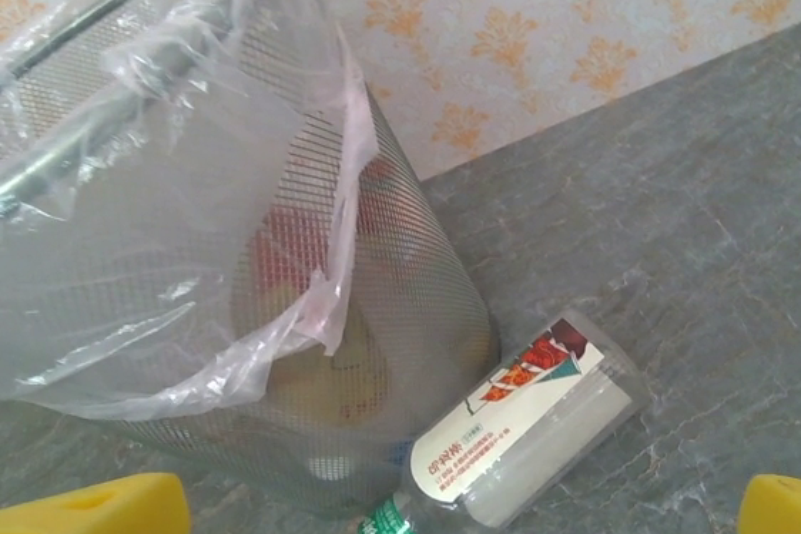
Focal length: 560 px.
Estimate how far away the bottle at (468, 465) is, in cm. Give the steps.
Real size ~ 6.7 cm
Edges: (434, 426), (515, 518)
Apparent size = sqrt((515 - 434)**2 + (518 - 426)**2) = 123 px
Depth = focal length * real size / apparent size = 560 * 6.7 / 123 = 30.5 cm
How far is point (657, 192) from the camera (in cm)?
43.0
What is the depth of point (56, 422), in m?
0.604
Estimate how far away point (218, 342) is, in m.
0.210
